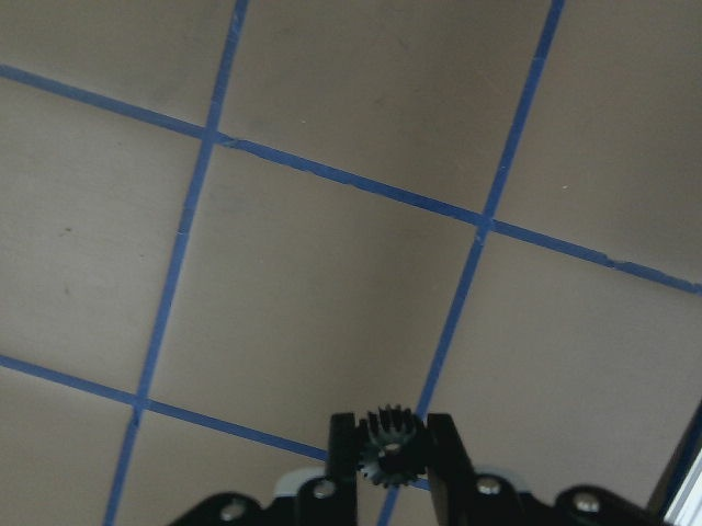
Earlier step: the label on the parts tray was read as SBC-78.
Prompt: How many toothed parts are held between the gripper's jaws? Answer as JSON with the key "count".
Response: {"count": 1}

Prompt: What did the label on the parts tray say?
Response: SBC-78

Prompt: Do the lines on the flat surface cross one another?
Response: Yes, they cross.

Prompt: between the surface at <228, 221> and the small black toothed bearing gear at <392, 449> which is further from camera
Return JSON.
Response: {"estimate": "surface at <228, 221>"}

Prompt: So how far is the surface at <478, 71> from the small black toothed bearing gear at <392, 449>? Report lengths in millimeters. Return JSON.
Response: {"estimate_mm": 353}

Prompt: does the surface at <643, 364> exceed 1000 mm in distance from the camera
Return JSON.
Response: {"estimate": false}

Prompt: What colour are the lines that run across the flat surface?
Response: The lines are blue.

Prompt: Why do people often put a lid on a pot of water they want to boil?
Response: A lid keeps the heat in, so the water boils sooner.

